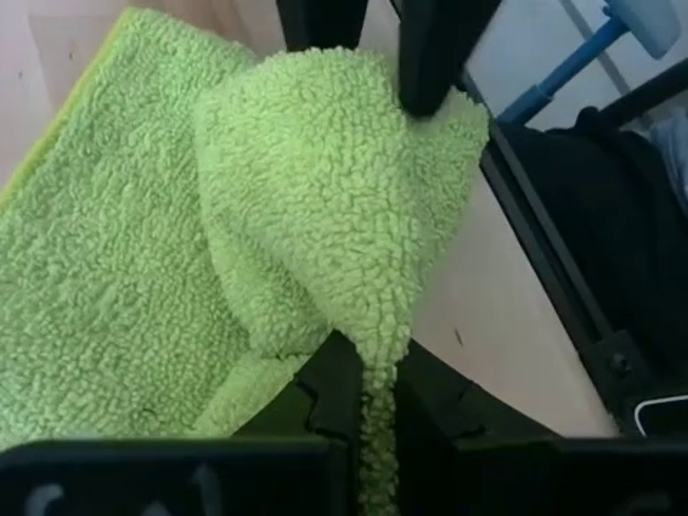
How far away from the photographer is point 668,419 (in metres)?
0.146

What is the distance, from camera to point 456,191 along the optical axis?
0.124 meters

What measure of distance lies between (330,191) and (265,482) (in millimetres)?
73

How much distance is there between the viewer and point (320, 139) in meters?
0.103

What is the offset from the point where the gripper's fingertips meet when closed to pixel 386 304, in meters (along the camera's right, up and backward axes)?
(0.003, 0.011, 0.018)

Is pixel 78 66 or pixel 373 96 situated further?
pixel 78 66

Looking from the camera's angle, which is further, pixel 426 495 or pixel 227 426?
pixel 227 426

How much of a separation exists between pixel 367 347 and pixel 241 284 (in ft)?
0.133

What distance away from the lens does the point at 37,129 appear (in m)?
0.122

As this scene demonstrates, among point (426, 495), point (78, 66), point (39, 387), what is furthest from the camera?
point (78, 66)

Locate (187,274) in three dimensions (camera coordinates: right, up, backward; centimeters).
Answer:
(-4.1, -0.4, -12.0)

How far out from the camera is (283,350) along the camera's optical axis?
11.2cm

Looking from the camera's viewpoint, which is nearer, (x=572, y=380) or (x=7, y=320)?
(x=7, y=320)

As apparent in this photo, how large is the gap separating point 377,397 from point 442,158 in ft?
0.218

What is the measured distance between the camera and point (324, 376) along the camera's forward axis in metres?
0.076

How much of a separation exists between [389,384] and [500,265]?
8.5 centimetres

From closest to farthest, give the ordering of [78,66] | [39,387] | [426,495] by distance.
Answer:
[426,495], [39,387], [78,66]

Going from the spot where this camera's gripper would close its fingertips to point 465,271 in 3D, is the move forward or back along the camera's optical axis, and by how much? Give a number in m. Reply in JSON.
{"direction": "forward", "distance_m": 0.038}

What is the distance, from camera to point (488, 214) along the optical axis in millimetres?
161

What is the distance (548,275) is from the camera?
16.0cm

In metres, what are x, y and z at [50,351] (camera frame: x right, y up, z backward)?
(-0.066, -0.021, -0.101)

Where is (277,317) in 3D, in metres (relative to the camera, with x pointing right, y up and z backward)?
(-0.016, -0.014, -0.111)

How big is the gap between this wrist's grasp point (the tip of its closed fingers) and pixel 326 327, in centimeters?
1.1

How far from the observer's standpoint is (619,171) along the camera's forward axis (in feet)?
1.809

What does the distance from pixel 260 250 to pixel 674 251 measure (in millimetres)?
558

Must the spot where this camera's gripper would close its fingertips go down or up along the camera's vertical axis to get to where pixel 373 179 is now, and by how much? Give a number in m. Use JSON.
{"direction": "up", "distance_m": 0.037}

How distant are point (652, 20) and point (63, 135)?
65.2cm
